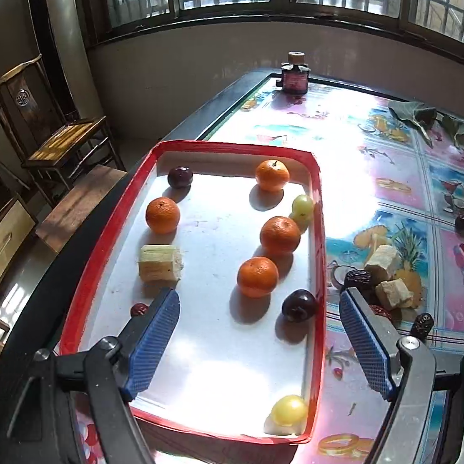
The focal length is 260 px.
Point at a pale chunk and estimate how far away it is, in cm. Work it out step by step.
Position in the image: (159, 261)
Edge pixels: (159, 245), (161, 280)
Apparent size = √((161 - 159)² + (280 - 245)²) = 35 px
Physical size ≈ 3.0 cm
Depth = focal length · physical size / apparent size = 260 · 3.0 / 35 = 22.3 cm
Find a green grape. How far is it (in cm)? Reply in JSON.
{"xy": [291, 410], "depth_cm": 13.8}
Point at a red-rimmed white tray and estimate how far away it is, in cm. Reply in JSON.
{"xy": [233, 357], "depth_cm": 18.0}
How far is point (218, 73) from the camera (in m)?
1.235
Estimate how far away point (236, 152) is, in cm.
31.1
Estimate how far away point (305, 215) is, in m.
0.259
